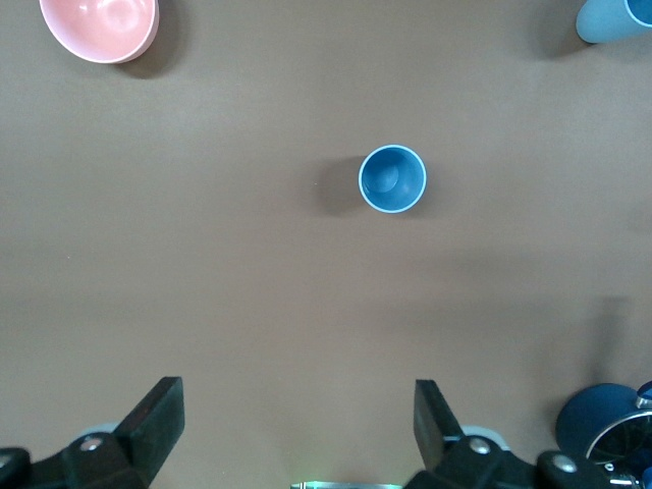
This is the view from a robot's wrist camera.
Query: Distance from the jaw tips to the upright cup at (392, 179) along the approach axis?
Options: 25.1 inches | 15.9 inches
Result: 15.9 inches
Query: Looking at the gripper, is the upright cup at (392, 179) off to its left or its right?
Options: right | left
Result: right
